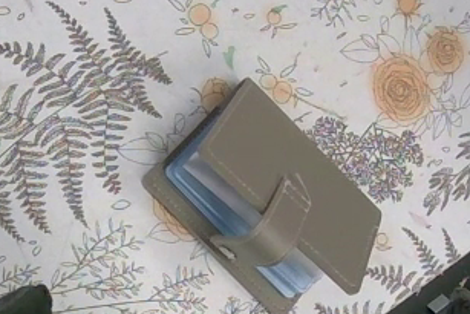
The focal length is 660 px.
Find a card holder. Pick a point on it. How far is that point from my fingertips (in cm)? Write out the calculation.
Where the fingertips would meet: pixel (242, 301), depth ≈ 14.9 cm
Card holder: pixel (247, 181), depth ≈ 30.8 cm
Ahead = object depth - fingertip depth = 30.8 - 14.9 = 15.9 cm
Right of the fingertips ≈ 0.0 cm
Down from the fingertips ≈ -3.6 cm
Straight-line distance = √(ahead² + right² + down²) = √(15.9² + 0.0² + (-3.6)²) = 16.3 cm
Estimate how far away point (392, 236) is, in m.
0.384
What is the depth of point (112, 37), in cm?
33.2
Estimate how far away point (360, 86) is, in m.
0.382
